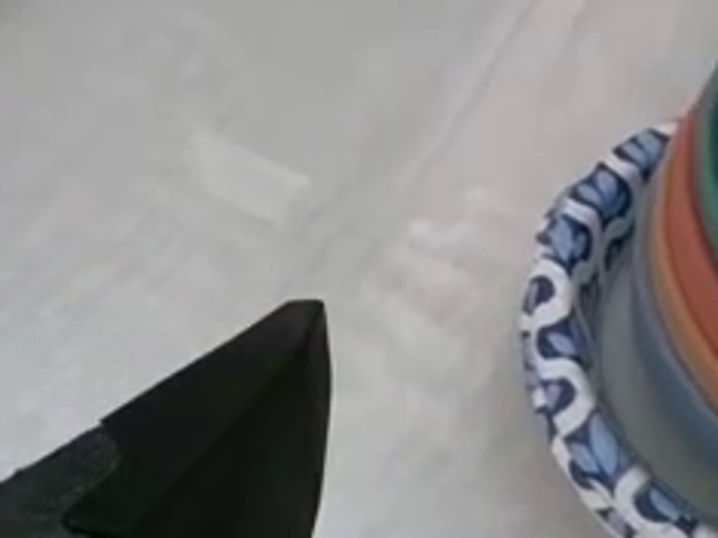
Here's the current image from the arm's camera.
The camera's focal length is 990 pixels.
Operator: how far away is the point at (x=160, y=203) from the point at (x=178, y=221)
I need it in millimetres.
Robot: 12 mm
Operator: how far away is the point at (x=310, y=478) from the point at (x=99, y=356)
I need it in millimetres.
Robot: 290 mm
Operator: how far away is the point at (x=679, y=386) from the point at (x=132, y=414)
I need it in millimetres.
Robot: 248 mm
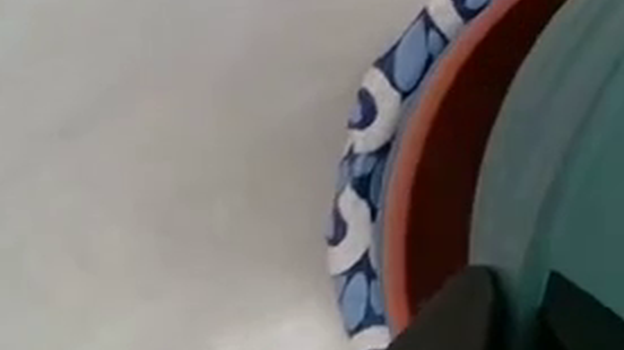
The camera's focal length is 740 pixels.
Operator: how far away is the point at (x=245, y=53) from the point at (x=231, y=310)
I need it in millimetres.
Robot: 85 mm
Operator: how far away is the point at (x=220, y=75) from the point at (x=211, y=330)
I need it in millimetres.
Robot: 84 mm
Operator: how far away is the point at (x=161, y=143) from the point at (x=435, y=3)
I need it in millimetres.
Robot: 100 mm
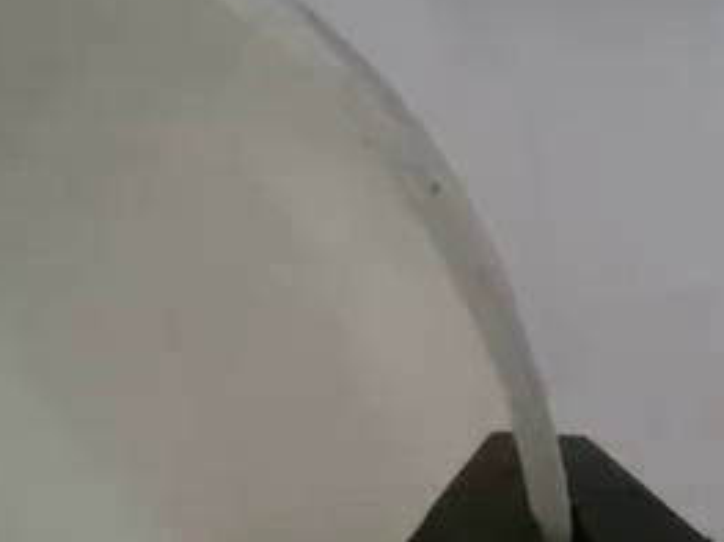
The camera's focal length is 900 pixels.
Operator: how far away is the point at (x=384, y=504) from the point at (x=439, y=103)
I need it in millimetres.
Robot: 156 mm
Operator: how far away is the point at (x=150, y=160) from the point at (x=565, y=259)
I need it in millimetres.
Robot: 144 mm
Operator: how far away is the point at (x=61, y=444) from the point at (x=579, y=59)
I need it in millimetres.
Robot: 163 mm
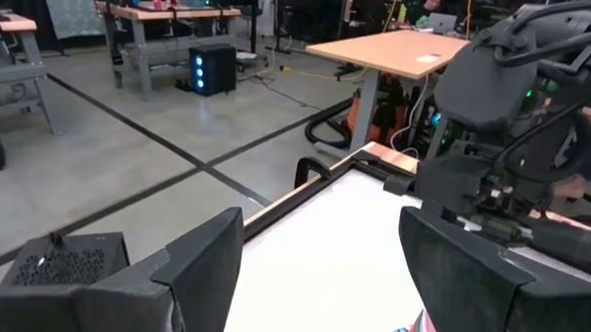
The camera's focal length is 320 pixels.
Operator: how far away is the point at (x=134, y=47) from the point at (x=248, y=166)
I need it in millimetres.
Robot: 1616 mm
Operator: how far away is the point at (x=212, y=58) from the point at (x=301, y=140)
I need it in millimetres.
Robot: 1354 mm
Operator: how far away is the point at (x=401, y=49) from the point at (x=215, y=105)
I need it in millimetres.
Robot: 1943 mm
